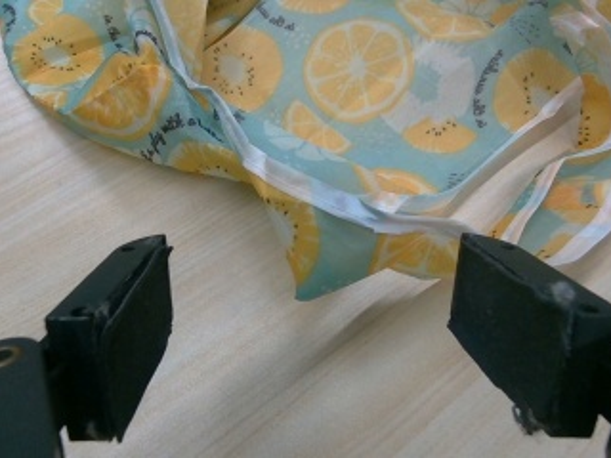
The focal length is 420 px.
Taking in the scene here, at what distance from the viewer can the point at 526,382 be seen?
0.255 feet

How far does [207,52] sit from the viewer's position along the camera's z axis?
205mm

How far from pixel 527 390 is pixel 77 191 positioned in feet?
0.601

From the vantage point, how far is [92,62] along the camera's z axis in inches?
8.71

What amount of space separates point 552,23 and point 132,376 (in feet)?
0.666

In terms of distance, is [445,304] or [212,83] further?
[212,83]

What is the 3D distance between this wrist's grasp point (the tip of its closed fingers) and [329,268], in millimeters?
11

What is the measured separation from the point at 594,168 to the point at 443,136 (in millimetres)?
58

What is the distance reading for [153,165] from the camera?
18.8 centimetres

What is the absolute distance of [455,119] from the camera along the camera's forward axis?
18.7 centimetres

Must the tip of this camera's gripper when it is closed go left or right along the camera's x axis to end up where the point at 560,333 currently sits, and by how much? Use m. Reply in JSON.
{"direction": "right", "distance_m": 0.038}

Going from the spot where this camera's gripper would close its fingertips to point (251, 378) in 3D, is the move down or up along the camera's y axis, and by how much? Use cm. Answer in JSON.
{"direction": "down", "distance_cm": 4.5}

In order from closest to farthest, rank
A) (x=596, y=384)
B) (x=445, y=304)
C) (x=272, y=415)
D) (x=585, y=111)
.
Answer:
(x=596, y=384), (x=272, y=415), (x=445, y=304), (x=585, y=111)

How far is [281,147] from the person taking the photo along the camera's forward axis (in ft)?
0.562

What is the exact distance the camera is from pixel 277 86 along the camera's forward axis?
0.199 metres

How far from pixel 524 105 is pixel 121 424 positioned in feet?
0.647

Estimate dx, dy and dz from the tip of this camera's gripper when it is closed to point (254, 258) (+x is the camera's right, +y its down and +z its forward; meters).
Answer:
(-0.023, 0.004, 0.052)

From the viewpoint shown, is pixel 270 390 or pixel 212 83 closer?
pixel 270 390

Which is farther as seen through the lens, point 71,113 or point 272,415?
point 71,113

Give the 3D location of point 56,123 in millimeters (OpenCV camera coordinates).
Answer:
(-126, -53, 200)

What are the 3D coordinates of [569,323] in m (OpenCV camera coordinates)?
(0.042, 0.015, 0.068)

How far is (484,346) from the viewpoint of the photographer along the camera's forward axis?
9.0 centimetres

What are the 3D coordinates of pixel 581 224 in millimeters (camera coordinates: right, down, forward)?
(97, -2, 151)

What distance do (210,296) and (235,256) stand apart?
19 millimetres

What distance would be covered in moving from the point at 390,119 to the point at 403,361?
0.105 m

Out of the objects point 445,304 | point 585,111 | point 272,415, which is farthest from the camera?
point 585,111

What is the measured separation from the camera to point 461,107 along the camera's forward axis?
7.39 inches
